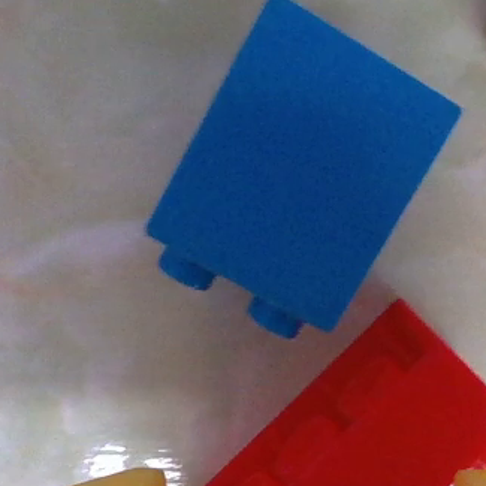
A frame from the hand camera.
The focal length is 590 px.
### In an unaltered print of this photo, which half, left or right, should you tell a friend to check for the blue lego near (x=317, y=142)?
right

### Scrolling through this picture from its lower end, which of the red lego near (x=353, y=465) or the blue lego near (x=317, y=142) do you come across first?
the red lego

